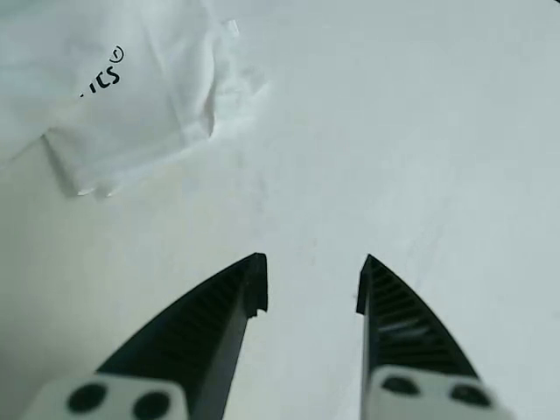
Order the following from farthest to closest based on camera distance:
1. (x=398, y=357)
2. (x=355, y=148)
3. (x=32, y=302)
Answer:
(x=355, y=148) → (x=32, y=302) → (x=398, y=357)

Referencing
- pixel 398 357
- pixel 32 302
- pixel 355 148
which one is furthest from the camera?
pixel 355 148

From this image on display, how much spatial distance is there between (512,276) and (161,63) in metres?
0.32

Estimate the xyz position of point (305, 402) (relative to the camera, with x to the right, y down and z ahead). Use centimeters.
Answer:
(2.1, 13.7, 27.7)

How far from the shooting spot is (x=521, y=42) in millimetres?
354

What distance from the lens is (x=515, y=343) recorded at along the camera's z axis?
1.028 feet

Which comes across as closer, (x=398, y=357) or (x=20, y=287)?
(x=398, y=357)

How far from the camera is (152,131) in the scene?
28.7 cm

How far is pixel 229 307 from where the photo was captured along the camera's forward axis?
107 millimetres

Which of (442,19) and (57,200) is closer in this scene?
(57,200)

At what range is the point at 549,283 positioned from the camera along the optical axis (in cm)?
32.8

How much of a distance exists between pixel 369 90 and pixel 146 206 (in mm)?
194

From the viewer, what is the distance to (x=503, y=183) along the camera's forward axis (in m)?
0.33

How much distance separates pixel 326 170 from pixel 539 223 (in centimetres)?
18.9

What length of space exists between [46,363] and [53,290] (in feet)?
0.15

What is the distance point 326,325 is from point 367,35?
0.23m

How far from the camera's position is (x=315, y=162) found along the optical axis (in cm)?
30.3

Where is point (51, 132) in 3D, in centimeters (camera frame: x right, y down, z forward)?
(-15.5, -5.0, 27.6)

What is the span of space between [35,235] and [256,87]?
186mm

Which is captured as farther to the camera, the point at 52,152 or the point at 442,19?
the point at 442,19

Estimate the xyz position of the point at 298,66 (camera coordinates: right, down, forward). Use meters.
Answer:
(0.018, -0.108, 0.312)

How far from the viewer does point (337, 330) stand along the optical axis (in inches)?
11.35

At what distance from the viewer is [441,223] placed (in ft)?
1.03
